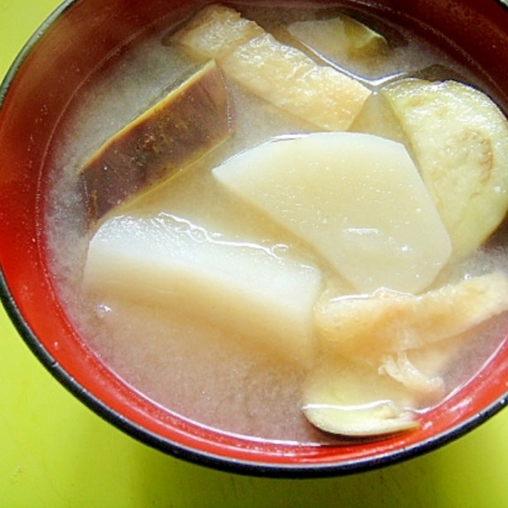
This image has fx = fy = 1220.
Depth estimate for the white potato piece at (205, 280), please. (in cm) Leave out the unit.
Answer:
23.0
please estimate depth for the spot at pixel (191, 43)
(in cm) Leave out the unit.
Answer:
25.4
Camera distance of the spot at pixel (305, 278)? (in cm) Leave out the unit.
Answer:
23.3
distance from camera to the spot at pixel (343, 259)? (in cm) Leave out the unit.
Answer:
23.4
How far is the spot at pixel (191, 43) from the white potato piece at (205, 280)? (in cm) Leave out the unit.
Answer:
5.3
